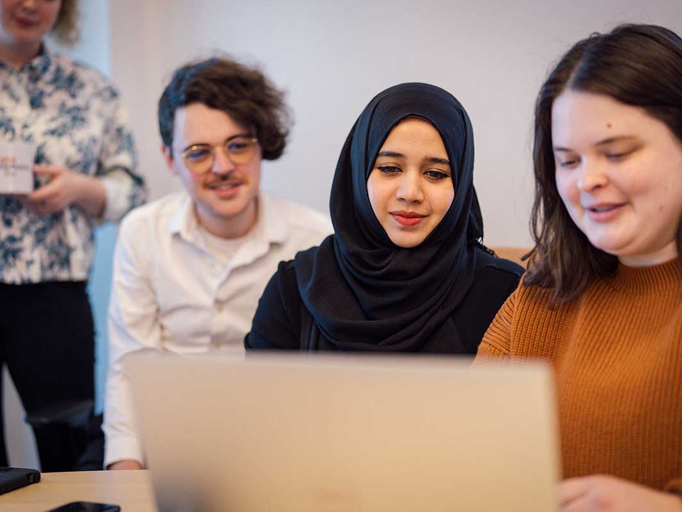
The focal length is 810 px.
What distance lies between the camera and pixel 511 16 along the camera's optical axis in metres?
2.13

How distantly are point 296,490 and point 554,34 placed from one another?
162cm

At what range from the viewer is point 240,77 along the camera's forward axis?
79.4 inches

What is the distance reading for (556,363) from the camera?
118 cm

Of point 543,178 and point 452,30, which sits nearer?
point 543,178

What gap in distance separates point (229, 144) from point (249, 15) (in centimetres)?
98

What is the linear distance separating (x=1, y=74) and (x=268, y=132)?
0.80 m

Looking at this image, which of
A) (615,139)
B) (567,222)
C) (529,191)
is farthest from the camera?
(529,191)

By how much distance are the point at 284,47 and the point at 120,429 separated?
1.39 metres

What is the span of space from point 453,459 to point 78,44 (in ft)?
8.30

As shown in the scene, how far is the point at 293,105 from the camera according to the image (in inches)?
105

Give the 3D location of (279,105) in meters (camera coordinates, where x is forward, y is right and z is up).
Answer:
(2.11, -0.16, 0.39)

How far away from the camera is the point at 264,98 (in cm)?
205

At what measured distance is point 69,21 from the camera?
7.74 ft

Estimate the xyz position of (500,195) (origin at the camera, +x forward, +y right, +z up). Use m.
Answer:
(2.09, 0.41, 0.16)

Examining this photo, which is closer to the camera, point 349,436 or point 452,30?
point 349,436

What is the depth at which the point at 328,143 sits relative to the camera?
2.53 metres

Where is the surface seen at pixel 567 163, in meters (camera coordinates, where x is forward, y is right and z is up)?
(1.07, 0.30, 0.12)

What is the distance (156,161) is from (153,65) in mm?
339

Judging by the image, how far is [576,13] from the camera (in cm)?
202

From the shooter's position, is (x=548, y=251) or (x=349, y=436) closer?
(x=349, y=436)

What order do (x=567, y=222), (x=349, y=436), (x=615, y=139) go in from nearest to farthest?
(x=349, y=436), (x=615, y=139), (x=567, y=222)

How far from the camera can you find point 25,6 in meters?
2.11
